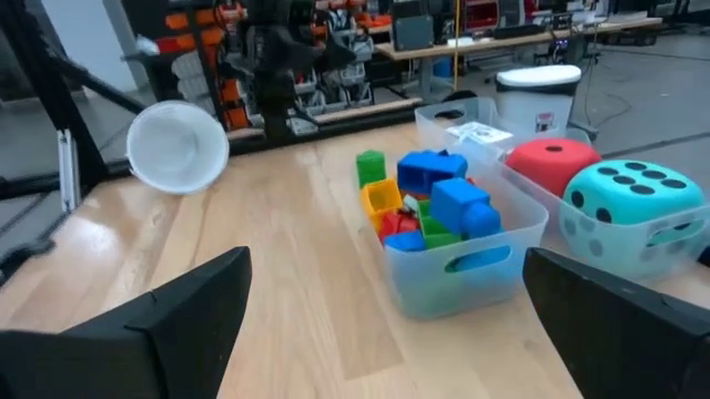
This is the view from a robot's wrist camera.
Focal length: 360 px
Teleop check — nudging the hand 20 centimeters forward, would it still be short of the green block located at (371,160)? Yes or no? yes
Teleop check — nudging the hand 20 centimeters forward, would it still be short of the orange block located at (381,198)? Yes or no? yes
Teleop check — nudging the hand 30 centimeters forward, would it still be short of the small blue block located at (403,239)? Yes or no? no
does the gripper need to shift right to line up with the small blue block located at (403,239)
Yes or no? yes
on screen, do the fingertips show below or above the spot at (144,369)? above
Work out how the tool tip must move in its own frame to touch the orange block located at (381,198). 1.4 centimeters to the right, 8.4 centimeters down, 28.1 centimeters forward
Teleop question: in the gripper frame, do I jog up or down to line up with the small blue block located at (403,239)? down
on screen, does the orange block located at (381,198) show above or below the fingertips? above
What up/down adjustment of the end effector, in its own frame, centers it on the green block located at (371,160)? 4.1 centimeters down
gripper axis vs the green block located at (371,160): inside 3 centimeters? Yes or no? no
